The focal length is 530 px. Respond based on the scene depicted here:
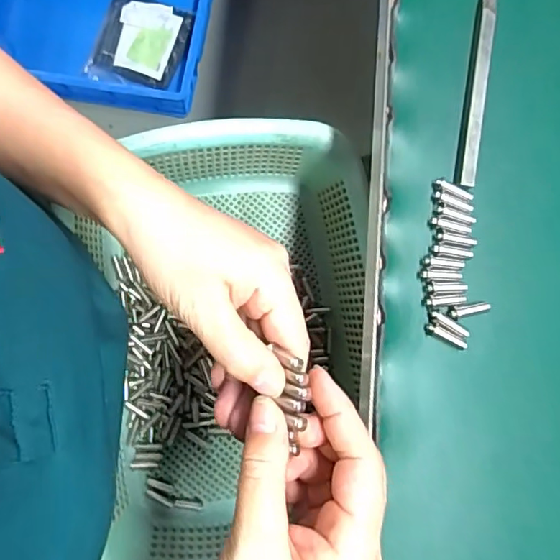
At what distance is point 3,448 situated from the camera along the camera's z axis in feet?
0.612

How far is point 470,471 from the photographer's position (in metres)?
0.289

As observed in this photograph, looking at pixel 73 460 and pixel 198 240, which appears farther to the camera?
pixel 198 240

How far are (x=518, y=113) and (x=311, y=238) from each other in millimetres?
186

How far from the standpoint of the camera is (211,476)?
0.420 meters

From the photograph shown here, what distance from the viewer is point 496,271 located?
294 millimetres

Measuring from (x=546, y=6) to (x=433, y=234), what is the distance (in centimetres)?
16.1

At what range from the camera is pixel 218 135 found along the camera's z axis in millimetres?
364

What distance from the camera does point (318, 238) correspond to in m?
0.437

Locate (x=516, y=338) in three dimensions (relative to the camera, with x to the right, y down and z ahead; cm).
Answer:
(12.1, 2.8, 29.4)

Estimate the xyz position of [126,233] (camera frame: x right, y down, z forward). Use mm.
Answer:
(-72, -22, 243)

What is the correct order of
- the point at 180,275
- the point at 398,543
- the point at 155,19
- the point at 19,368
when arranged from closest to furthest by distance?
the point at 19,368
the point at 180,275
the point at 398,543
the point at 155,19

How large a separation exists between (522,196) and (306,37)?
0.937 meters

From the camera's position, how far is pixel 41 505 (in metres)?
0.200

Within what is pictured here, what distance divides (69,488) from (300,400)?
0.099 meters

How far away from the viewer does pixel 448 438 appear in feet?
0.943

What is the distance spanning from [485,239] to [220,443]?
0.248m

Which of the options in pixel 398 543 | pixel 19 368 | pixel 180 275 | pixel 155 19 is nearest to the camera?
pixel 19 368

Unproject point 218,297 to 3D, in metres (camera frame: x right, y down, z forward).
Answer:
(-0.028, 0.007, 0.240)

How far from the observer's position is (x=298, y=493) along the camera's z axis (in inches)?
10.78

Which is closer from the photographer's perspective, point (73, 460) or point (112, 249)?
point (73, 460)

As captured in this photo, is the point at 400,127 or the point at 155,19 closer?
the point at 400,127

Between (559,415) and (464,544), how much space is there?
8.0 cm
